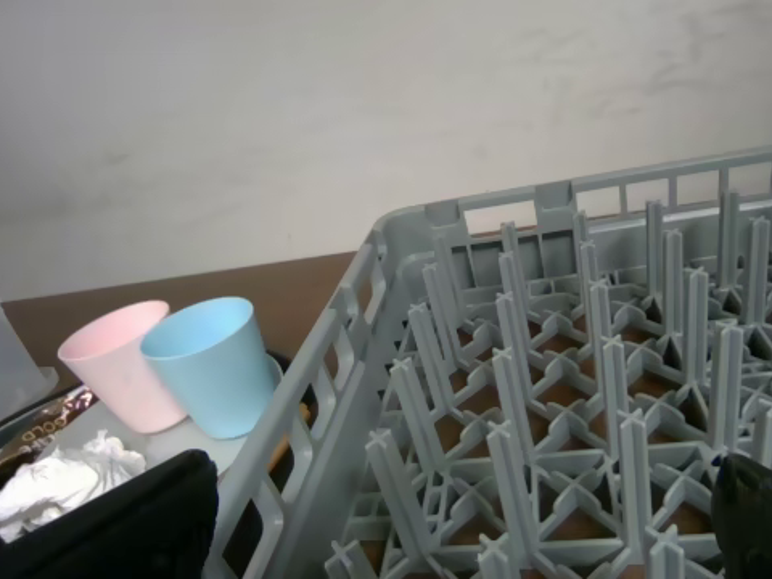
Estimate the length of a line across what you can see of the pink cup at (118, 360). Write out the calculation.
Real span: about 9.1 cm
Endpoints: (110, 312), (129, 426)
Apparent span = sqrt((129 - 110)^2 + (426 - 312)^2) = 116 px
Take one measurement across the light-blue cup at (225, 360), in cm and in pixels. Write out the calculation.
Real span: about 6.8 cm
Endpoints: (176, 397), (260, 336)
Apparent span = sqrt((260 - 176)^2 + (397 - 336)^2) = 104 px
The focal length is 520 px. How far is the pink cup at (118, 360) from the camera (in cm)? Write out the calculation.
Distance from the camera = focal length * real span / apparent span = 520 * 9.1 / 116 = 40.8 cm
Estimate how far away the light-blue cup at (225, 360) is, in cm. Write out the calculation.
Distance from the camera = focal length * real span / apparent span = 520 * 6.8 / 104 = 34.0 cm
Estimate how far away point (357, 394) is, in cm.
32.3
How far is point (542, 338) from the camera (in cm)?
39.5
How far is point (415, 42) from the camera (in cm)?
54.5
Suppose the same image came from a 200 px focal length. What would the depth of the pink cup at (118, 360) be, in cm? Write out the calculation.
Distance from the camera = focal length * real span / apparent span = 200 * 9.1 / 116 = 15.7 cm
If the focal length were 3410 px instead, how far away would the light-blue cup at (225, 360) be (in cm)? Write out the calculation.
Distance from the camera = focal length * real span / apparent span = 3410 * 6.8 / 104 = 223.0 cm
